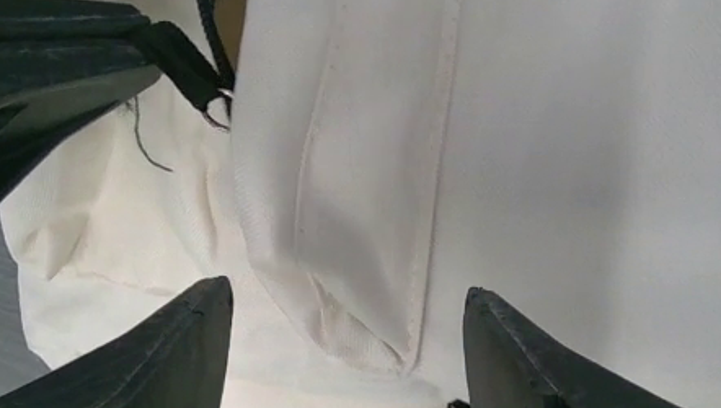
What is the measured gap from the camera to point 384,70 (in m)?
0.175

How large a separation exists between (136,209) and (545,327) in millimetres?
146

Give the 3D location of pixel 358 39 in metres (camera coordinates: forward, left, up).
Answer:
(0.172, 0.001, 0.040)

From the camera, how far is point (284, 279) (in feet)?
0.592

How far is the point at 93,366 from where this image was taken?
9.7 cm

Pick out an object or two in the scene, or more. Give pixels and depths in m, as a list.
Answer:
- bag (362,188): 0.180 m

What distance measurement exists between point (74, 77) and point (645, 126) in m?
0.126

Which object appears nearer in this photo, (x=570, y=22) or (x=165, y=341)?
(x=165, y=341)

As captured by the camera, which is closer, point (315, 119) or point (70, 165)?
point (315, 119)

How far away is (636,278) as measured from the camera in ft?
0.561

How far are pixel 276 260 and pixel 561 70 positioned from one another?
0.084 m

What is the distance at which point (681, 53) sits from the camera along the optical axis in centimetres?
16.1

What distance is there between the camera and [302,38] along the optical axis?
6.66 inches

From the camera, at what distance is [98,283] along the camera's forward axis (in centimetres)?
26.9

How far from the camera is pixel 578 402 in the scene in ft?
0.278

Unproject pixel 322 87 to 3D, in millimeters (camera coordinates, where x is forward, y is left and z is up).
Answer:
(172, 9, 28)

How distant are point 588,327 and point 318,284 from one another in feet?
0.229
